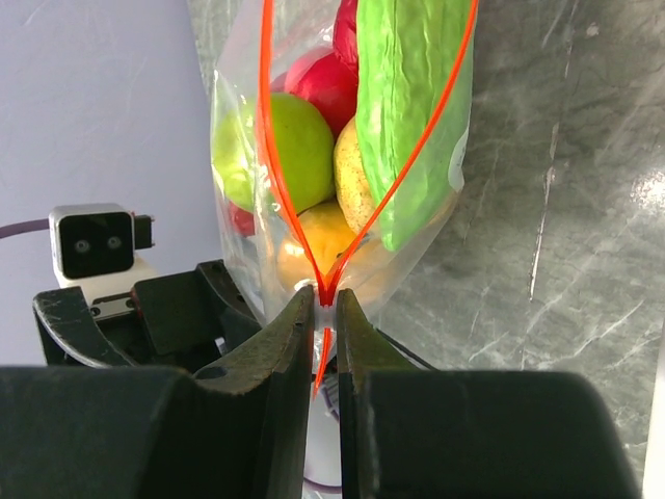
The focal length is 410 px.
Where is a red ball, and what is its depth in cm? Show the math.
Position in the image: (328, 83)
Edge pixels: (313, 104), (348, 67)
Size in the image = √((348 - 313)² + (104 - 67)²) = 51 px
Physical size ≈ 2.7 cm
Depth = focal length · physical size / size in the image = 410 · 2.7 / 51 = 21.7 cm
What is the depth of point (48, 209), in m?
0.536
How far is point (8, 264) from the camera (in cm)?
53.0
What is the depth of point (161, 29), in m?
0.547
